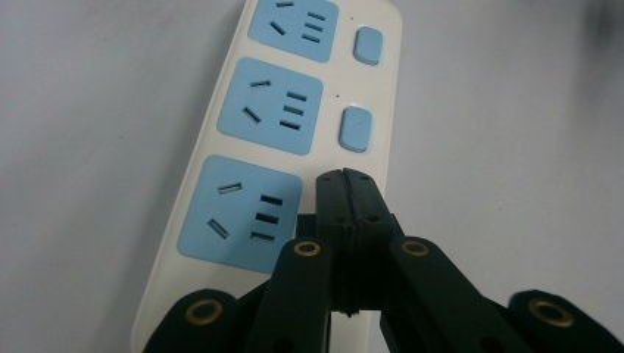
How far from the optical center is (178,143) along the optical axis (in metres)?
0.138

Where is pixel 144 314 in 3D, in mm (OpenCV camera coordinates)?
(-48, 40, 92)

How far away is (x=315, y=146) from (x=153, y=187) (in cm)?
6.9

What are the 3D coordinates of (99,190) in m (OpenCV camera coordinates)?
(-0.084, 0.005, 0.126)

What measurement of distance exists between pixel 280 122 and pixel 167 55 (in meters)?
0.074

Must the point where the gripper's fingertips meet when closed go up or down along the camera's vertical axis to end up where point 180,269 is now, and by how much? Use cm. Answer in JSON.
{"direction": "down", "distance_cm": 2.1}

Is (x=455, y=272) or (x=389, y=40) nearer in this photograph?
(x=455, y=272)

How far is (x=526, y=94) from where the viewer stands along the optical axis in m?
0.196

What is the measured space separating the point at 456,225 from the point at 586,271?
7.9cm

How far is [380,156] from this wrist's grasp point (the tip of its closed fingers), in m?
0.026

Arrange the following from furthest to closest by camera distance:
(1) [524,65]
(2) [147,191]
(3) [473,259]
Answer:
(1) [524,65], (3) [473,259], (2) [147,191]

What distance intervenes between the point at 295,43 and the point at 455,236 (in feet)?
0.383

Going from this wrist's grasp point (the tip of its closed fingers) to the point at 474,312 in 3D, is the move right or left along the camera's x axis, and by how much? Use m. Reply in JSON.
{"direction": "right", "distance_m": 0.018}

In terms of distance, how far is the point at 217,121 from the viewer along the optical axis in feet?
0.374

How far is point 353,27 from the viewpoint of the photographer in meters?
0.142

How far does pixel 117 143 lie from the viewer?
0.133m

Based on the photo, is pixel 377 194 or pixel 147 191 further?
pixel 147 191

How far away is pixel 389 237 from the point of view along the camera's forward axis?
0.076 m

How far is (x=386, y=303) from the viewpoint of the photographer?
76 millimetres

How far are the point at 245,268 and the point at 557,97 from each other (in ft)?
0.720

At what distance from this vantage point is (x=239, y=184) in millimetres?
109

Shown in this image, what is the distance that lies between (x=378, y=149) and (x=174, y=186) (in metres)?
0.085

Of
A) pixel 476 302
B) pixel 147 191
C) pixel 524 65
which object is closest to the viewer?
pixel 476 302

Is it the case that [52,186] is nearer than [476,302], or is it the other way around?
[476,302]

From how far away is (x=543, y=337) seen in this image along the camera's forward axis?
5.2 cm

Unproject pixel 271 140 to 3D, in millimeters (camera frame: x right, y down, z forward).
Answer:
(-15, -13, 116)

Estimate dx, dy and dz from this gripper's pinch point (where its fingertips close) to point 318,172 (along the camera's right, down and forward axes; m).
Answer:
(-0.007, -0.009, 0.003)
